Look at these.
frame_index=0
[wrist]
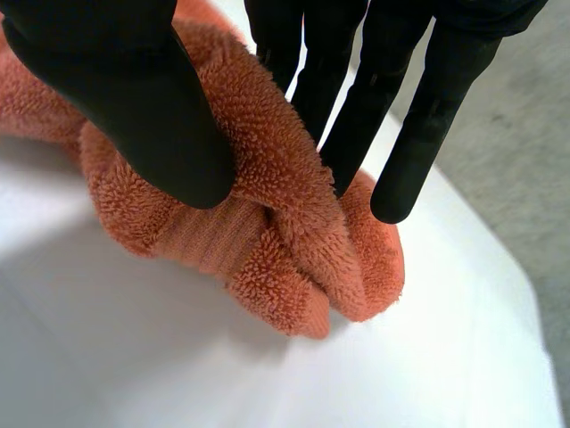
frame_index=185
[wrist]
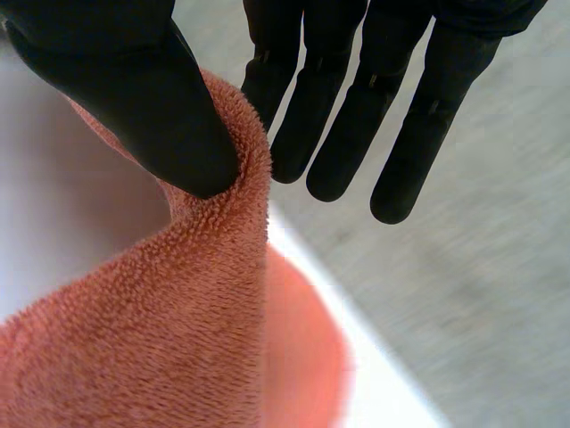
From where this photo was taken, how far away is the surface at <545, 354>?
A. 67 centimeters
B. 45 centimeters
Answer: B. 45 centimeters
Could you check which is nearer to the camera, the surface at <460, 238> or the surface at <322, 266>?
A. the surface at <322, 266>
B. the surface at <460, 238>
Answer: B. the surface at <460, 238>
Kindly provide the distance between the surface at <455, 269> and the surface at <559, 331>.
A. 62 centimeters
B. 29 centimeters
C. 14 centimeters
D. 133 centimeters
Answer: C. 14 centimeters
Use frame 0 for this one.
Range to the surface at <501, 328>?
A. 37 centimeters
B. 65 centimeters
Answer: A. 37 centimeters
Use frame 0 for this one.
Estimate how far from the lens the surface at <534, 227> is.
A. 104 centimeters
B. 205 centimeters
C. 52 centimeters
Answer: C. 52 centimeters
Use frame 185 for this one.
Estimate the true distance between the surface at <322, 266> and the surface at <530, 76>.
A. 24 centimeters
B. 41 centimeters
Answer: B. 41 centimeters
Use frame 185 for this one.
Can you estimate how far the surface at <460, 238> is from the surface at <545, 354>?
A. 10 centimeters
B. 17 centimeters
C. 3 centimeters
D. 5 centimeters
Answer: B. 17 centimeters
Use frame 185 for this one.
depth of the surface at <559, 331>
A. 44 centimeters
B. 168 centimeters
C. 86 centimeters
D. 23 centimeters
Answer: A. 44 centimeters
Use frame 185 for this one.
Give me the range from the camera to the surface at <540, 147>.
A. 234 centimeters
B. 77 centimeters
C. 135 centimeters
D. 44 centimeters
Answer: D. 44 centimeters
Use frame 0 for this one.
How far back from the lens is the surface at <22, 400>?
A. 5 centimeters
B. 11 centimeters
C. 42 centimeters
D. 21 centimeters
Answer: B. 11 centimeters
